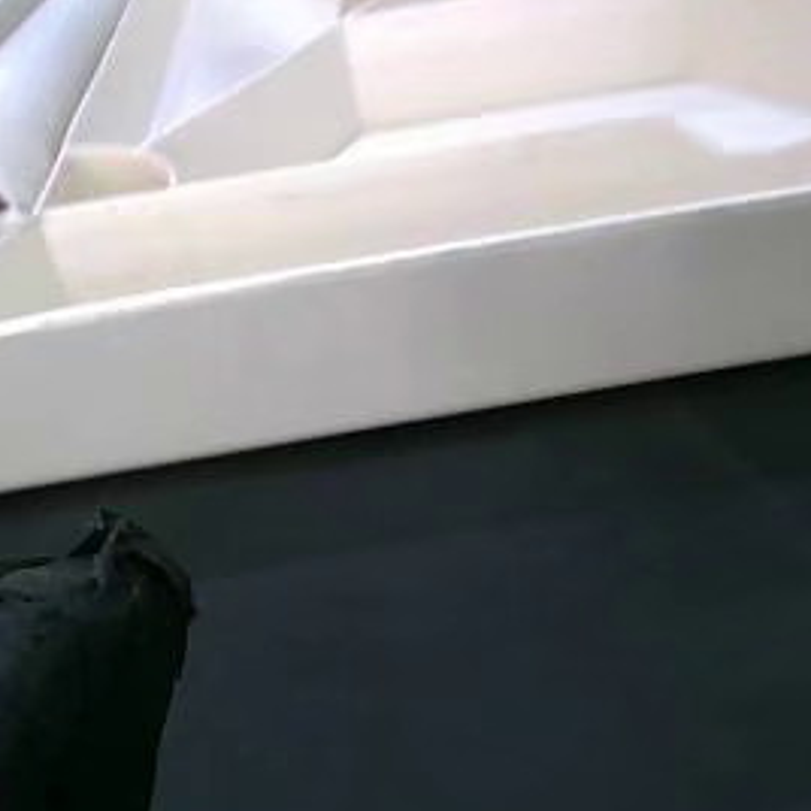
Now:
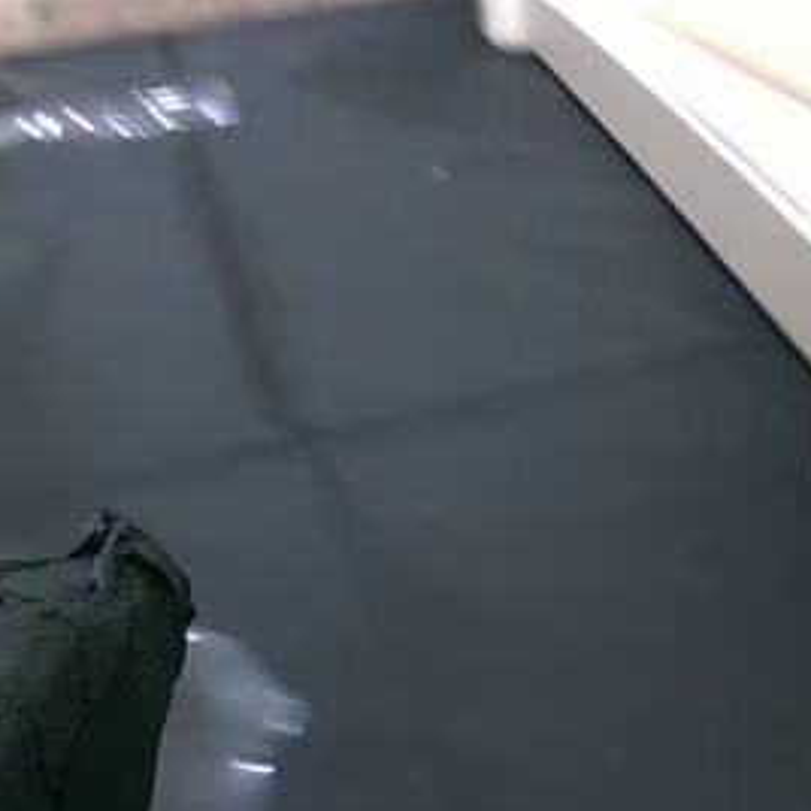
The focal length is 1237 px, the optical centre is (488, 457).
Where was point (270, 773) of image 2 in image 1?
out of view
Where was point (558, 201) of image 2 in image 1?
hidden
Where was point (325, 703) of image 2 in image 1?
out of view
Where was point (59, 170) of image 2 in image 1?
out of view
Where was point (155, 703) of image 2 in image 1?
on the gripper
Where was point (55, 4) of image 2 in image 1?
out of view
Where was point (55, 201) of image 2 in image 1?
out of view
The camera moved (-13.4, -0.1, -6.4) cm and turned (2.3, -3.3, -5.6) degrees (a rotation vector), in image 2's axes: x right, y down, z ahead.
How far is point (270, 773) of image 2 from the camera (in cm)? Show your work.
In image 1: out of view, so can't triangulate
Estimated depth ≈ 21.1 cm
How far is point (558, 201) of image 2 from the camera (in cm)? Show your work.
In image 1: hidden, so can't triangulate
Estimated depth ≈ 44.5 cm
